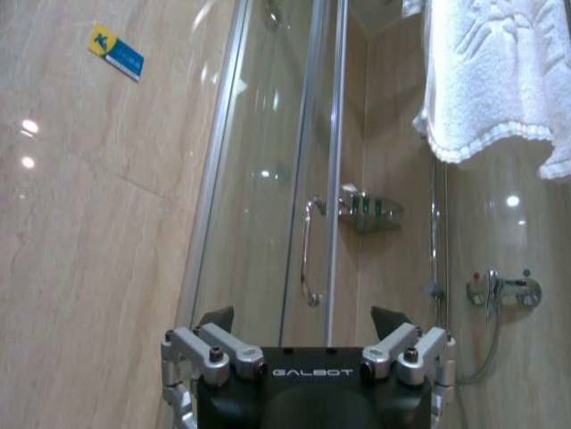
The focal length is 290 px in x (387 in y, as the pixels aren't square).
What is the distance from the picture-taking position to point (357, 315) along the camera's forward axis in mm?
1336

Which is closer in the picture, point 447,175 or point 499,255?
point 499,255

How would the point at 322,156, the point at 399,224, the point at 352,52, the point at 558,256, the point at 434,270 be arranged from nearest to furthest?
1. the point at 322,156
2. the point at 558,256
3. the point at 434,270
4. the point at 399,224
5. the point at 352,52

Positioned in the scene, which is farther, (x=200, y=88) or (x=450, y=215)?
(x=450, y=215)

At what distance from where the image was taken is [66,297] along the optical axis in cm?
60.5

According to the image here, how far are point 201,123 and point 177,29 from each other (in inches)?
8.54

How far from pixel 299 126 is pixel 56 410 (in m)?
0.648

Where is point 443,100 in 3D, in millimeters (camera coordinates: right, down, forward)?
(222, -127, 411)

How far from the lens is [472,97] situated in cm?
39.2

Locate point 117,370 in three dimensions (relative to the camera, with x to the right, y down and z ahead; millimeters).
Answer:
(-381, 253, 648)

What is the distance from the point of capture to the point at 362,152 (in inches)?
59.49

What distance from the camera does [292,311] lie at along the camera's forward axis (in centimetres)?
51.2

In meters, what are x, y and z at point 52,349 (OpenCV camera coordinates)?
(-0.471, 0.194, 0.579)

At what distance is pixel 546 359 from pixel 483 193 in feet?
1.476

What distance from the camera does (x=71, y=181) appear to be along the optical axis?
63.8 cm

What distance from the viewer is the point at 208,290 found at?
2.487 feet

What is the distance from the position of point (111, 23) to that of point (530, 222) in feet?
4.376

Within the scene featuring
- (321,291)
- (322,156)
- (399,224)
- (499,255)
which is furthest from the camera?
(399,224)

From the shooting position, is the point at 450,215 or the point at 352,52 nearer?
the point at 450,215

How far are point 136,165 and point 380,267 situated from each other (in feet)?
3.387

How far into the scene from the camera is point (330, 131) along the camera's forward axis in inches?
23.33

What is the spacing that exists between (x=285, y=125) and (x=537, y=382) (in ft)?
3.040

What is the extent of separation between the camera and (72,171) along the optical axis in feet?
2.106
